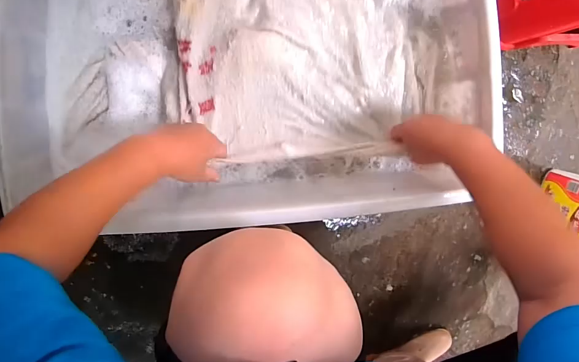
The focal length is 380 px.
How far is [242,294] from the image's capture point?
0.864 feet

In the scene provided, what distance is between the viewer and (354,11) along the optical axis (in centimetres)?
53.0

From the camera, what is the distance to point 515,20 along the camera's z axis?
53.9 centimetres

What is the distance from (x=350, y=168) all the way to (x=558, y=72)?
53.3 centimetres

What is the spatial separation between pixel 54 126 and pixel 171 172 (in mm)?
276

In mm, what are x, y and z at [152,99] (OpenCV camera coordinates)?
(-208, -118, 533)

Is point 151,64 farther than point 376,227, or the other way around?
point 376,227

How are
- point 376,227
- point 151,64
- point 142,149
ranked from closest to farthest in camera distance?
point 142,149 < point 151,64 < point 376,227

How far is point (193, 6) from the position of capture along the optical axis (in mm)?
490

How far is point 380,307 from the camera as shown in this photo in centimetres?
70.6

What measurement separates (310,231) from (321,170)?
0.417ft

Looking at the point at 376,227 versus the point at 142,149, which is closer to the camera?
the point at 142,149

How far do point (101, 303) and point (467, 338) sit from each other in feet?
2.666

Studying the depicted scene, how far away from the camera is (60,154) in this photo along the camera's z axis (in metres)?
0.526

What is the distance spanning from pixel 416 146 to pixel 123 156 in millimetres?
351

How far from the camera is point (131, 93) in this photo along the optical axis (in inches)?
20.49

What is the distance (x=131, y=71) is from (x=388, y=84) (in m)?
0.386

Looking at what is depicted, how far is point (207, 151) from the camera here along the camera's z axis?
1.533ft

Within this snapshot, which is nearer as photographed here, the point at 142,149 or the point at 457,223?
the point at 142,149

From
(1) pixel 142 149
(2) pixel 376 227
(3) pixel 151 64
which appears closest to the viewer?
(1) pixel 142 149

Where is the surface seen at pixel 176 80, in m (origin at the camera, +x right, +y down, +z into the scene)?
(-0.168, -0.144, 0.524)

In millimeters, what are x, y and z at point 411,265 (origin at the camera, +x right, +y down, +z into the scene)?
(230, 164, 686)

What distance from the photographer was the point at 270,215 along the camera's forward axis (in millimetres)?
464
